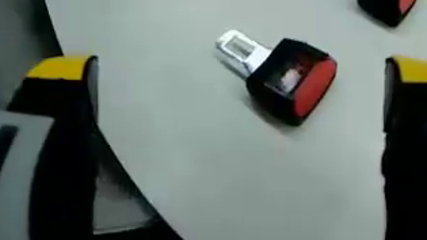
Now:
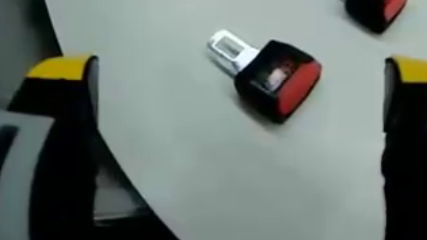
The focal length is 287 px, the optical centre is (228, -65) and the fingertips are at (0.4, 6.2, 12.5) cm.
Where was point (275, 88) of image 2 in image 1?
[290, 89]
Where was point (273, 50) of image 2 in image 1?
[286, 50]
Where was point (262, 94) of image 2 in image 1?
[277, 96]
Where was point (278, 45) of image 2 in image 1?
[291, 43]
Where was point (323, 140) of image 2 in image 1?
[338, 141]
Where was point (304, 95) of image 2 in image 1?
[320, 95]
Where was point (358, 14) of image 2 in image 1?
[371, 7]
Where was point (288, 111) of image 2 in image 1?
[304, 113]
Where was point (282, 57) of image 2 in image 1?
[296, 56]
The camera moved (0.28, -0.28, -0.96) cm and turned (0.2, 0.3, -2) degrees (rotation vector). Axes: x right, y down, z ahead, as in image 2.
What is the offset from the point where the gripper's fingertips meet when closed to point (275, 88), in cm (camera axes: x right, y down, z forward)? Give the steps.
In image 1: (290, 89)
Lens distortion: too large to triangulate
Estimated depth ~ 16.3 cm
Right of the camera ~ 3.0 cm
Down from the camera ~ 9.8 cm
Offset = (right, down, depth) - fingertips = (3.0, 9.8, 16.3) - (0.4, 6.2, 12.5) = (2.6, 3.6, 3.8) cm
Between the fingers? no
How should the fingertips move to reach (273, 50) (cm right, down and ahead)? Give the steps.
In image 1: (286, 50)
Lens distortion: too large to triangulate
Estimated depth ~ 18.9 cm
Right of the camera ~ 3.2 cm
Down from the camera ~ 8.1 cm
Offset = (right, down, depth) - fingertips = (3.2, 8.1, 18.9) - (0.4, 6.2, 12.5) = (2.8, 1.9, 6.4) cm
Between the fingers? no
